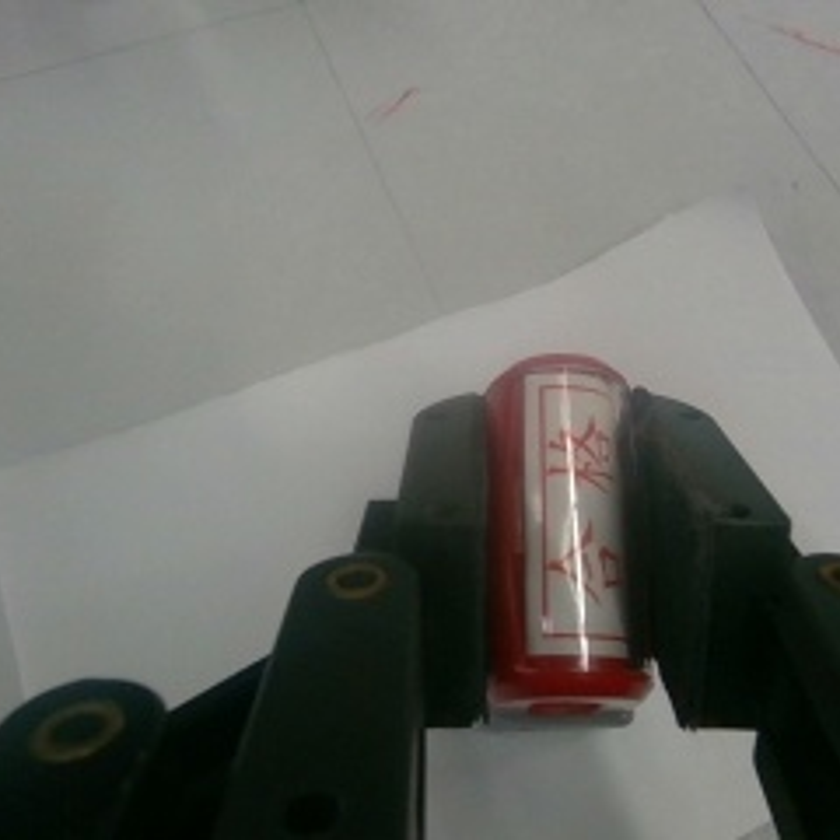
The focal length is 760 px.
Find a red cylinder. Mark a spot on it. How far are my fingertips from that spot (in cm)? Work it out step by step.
Where the fingertips would meet: pixel (548, 463), depth: about 11.2 cm
Red cylinder: pixel (568, 680), depth: about 8.6 cm
Forward = object depth - fingertip depth = 8.6 - 11.2 = -2.6 cm
Right of the fingertips: about 0.0 cm
Down from the fingertips: about 2.3 cm
Straight-line distance = sqrt(forward^2 + right^2 + down^2) = sqrt((-2.6)^2 + 0.0^2 + 2.3^2) = 3.5 cm
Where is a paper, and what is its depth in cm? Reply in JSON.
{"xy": [162, 526], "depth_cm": 13.1}
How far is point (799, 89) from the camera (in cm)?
17.8
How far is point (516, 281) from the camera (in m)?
0.155
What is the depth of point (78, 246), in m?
0.155
